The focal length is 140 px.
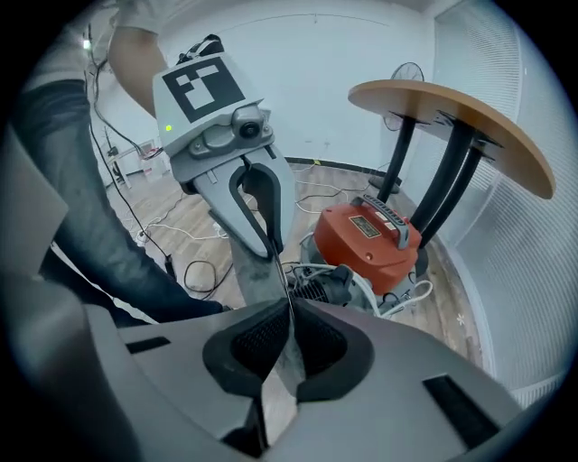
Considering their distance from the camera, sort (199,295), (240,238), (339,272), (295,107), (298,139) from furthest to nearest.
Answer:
(298,139) > (295,107) > (199,295) > (339,272) > (240,238)

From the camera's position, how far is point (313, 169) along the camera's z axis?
5.508 ft

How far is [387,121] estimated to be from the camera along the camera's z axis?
0.988m

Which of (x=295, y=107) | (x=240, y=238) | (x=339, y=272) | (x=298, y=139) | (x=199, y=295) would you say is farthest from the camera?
(x=298, y=139)

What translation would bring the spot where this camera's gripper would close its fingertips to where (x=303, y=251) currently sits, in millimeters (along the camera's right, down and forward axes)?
(35, -4, 222)

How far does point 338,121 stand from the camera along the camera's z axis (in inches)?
52.61

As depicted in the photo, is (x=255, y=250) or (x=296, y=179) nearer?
(x=255, y=250)

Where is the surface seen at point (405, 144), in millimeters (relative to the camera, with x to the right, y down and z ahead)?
(621, -477, 545)

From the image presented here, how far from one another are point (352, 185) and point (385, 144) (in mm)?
795

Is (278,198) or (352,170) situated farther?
(352,170)

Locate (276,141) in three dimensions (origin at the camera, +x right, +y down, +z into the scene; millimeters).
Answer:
(-213, -1241, 1666)

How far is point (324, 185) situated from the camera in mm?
1338

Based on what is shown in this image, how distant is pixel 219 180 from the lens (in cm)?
10.2

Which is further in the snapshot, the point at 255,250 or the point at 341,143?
the point at 341,143

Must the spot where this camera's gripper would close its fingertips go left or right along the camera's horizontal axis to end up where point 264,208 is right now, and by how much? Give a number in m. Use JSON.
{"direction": "left", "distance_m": 0.025}

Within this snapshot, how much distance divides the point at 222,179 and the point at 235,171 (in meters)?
0.013

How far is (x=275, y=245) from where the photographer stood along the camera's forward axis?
0.427ft

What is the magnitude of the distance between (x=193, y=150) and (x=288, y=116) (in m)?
1.928

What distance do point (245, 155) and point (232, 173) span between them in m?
0.023

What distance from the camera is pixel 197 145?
84 mm

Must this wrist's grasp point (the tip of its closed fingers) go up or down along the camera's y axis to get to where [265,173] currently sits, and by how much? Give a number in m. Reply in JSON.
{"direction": "up", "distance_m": 0.108}

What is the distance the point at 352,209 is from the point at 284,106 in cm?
185.6

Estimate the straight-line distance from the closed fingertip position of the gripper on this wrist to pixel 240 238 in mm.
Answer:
60

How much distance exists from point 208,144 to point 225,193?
0.138ft

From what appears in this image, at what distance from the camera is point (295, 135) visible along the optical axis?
158.0 cm

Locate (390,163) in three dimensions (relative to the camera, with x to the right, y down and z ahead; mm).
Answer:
(587, -404, 661)

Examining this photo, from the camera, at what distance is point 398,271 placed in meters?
0.190
